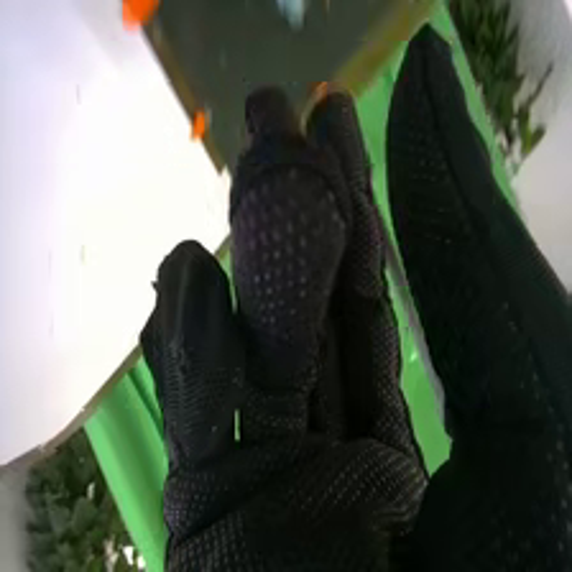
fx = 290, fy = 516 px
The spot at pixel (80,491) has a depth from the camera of 2400 mm.
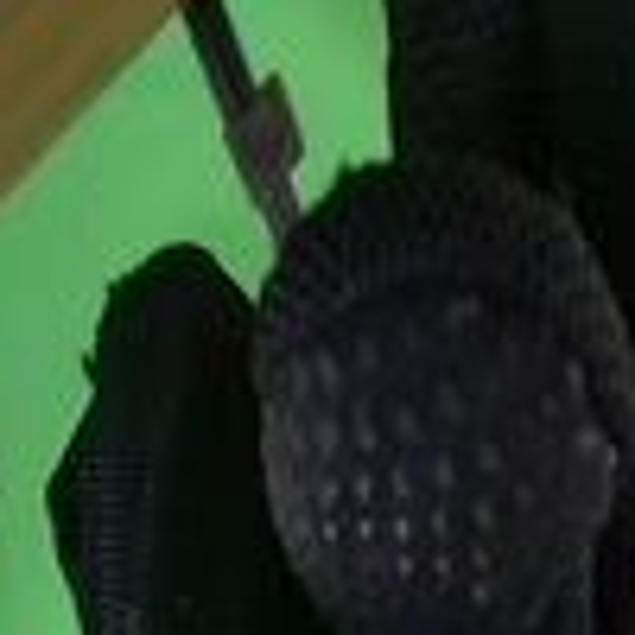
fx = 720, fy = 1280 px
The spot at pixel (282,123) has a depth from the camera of 414 mm.
